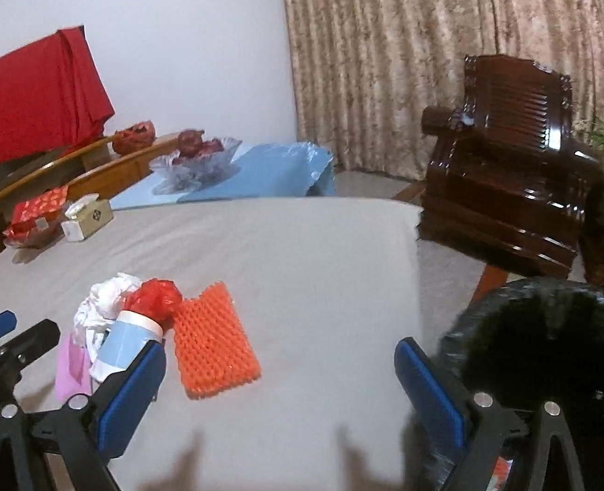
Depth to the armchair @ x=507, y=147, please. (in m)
1.225 m.
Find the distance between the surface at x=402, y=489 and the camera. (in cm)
12.5 cm.
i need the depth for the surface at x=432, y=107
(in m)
1.056 m.
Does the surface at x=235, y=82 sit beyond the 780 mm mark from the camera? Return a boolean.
True
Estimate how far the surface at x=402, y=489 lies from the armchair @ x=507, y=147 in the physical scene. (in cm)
170.7 cm.
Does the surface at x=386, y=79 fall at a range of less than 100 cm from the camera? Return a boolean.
False
